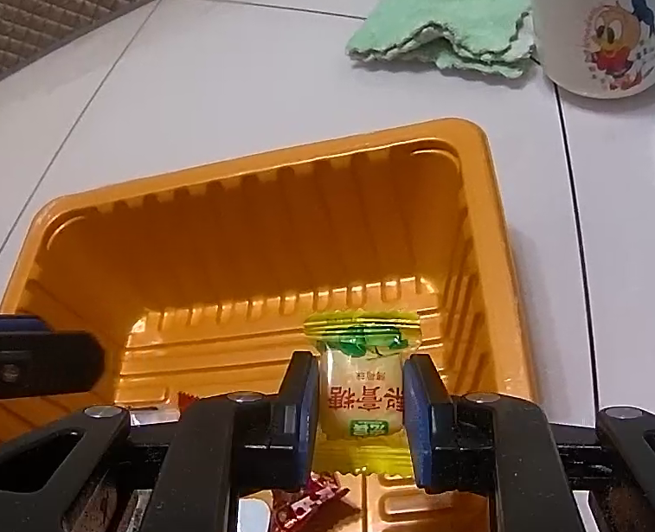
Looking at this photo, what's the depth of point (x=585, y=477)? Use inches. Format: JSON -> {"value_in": 3.4}
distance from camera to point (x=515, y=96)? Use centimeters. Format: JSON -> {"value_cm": 36.5}
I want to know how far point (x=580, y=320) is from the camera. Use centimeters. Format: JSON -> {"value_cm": 26.2}
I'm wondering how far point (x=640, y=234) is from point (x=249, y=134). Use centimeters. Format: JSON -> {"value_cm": 24.9}
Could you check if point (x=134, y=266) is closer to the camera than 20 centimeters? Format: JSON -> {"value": false}
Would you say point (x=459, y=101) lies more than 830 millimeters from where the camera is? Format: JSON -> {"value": false}
